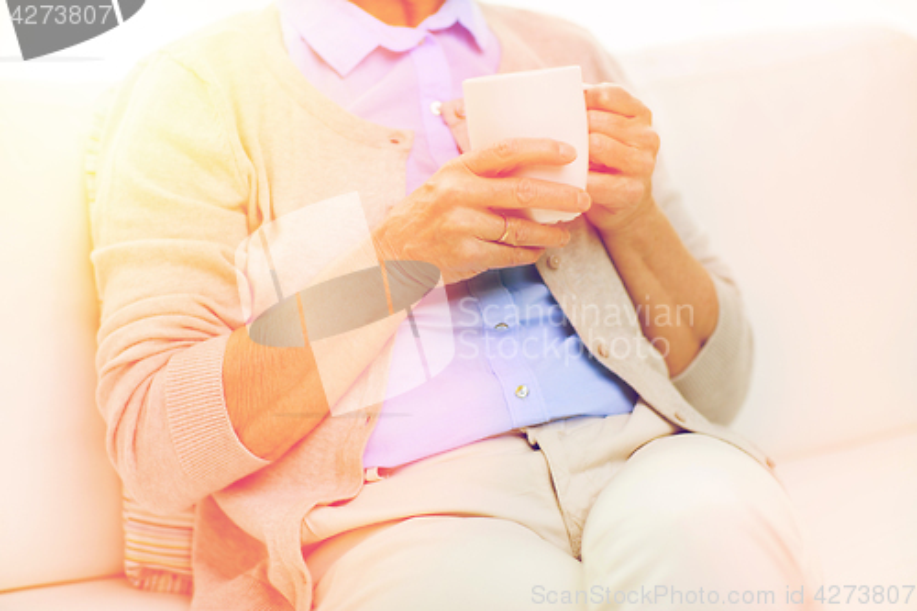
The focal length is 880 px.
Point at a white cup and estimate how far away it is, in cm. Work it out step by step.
Location: (532, 120)
Edges: (494, 76), (584, 188)
Size in pixels = √((584 − 494)² + (188 − 76)²) = 144 px
Real size ≈ 9.8 cm
Distance = focal length × real size / size in pixels = 880 × 9.8 / 144 = 59.9 cm
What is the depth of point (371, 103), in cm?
76.9
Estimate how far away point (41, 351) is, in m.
0.745
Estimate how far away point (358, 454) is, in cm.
68.1
